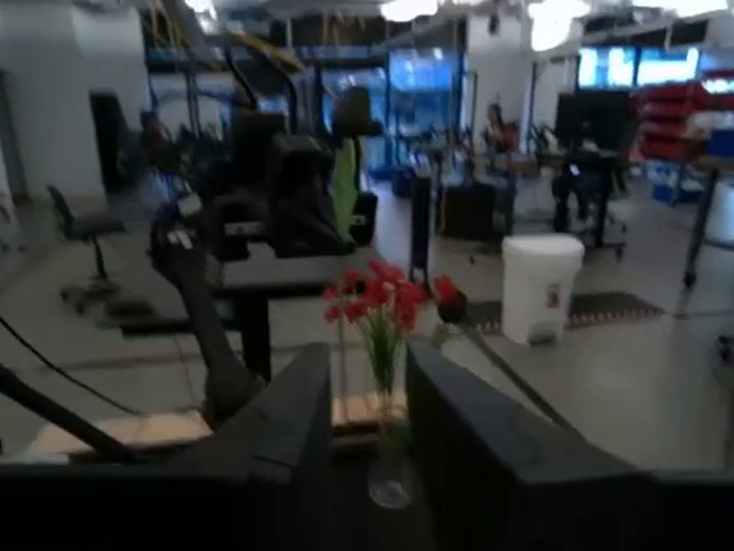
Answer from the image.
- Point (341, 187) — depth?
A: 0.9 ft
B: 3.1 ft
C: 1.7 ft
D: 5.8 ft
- C
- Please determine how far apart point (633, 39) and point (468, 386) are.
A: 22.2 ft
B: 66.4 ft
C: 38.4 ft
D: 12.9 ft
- A
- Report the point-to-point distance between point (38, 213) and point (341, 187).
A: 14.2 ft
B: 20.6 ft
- B
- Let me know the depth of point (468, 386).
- 0.3 ft
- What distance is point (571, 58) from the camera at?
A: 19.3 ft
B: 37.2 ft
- A
